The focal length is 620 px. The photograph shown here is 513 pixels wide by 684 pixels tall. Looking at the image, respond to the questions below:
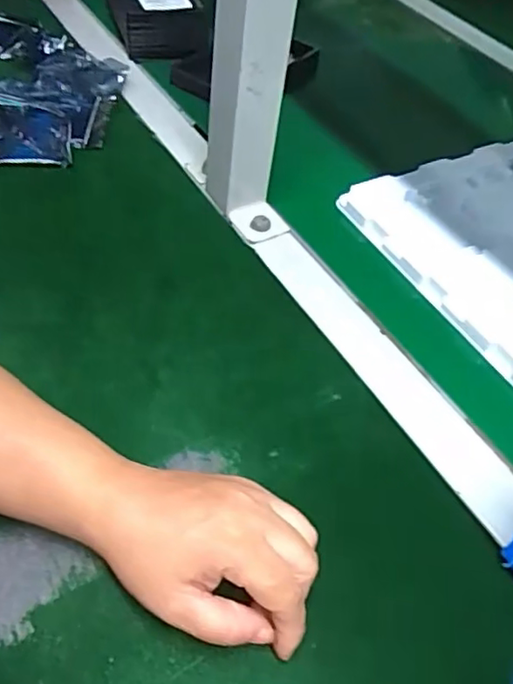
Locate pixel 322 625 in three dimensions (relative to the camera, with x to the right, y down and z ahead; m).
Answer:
(0.034, 0.148, 0.325)

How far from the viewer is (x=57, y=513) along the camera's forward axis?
0.305 meters

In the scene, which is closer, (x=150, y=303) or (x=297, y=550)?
(x=297, y=550)

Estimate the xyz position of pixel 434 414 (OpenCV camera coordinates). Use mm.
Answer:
(122, 50, 436)

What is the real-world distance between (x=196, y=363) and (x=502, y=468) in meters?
0.209

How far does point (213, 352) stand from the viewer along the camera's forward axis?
430 millimetres

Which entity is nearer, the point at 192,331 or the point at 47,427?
the point at 47,427

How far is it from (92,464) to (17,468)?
0.124 feet

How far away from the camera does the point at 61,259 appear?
1.539 ft

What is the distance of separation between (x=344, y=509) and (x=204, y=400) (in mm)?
111

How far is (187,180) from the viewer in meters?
0.551

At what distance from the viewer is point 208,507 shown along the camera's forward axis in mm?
294

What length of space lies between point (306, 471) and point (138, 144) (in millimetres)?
368

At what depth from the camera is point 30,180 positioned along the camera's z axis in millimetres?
534

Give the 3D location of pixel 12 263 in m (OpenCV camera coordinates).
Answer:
(-0.188, -0.061, 0.463)

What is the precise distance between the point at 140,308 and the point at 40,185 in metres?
0.177

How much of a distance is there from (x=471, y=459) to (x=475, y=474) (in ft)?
0.041

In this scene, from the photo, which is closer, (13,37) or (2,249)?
(2,249)

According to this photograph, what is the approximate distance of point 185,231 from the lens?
1.652 ft

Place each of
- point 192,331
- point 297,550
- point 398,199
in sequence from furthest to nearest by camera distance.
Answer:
1. point 398,199
2. point 192,331
3. point 297,550

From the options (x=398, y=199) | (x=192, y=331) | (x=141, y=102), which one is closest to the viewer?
(x=192, y=331)

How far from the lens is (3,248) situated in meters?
0.469

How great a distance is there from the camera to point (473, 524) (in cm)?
37.6
